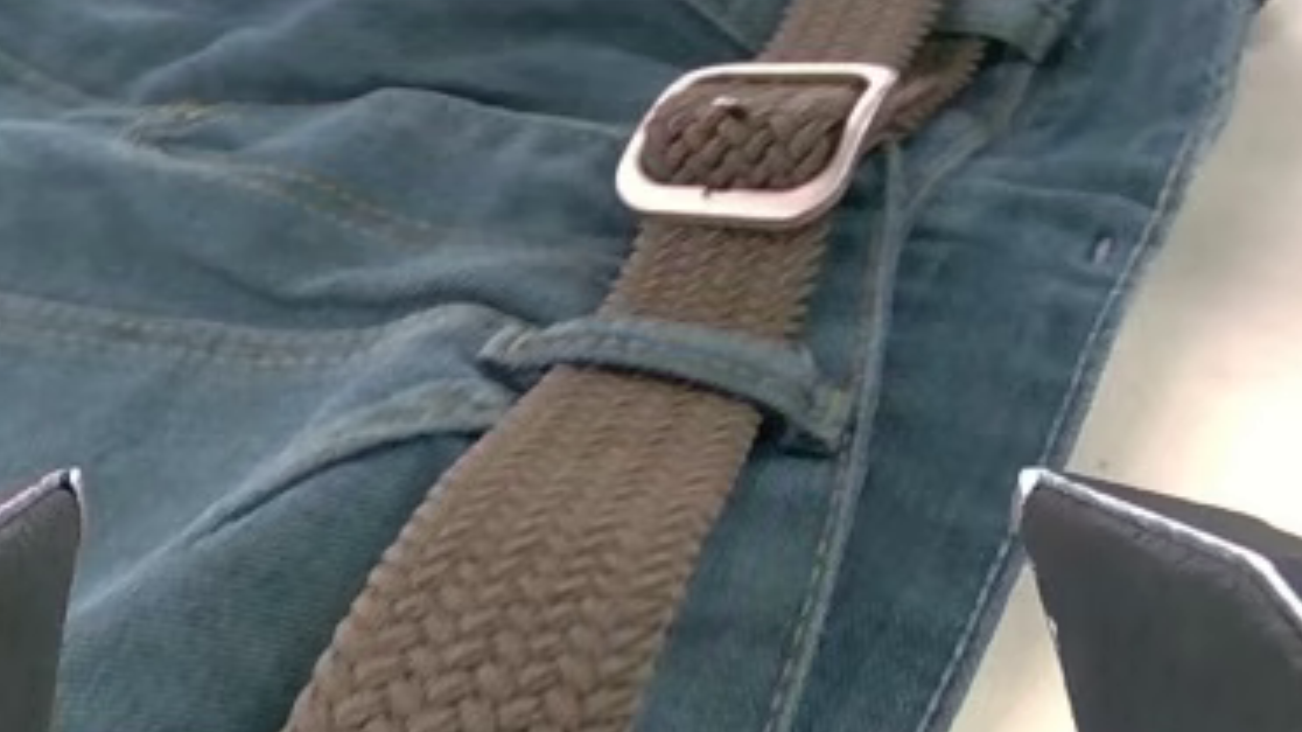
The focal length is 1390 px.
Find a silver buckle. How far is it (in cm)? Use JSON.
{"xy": [771, 208], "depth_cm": 22.4}
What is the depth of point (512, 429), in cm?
18.8
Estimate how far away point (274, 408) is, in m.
0.22
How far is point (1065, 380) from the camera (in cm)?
20.1
